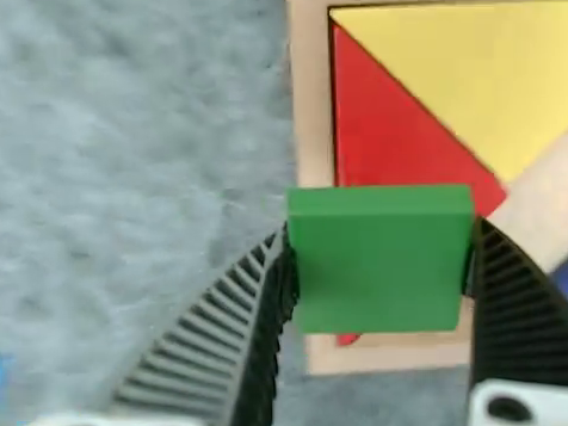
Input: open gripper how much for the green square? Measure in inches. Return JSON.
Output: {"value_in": 1.4}
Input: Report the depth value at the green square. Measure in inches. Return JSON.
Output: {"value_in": 4.5}
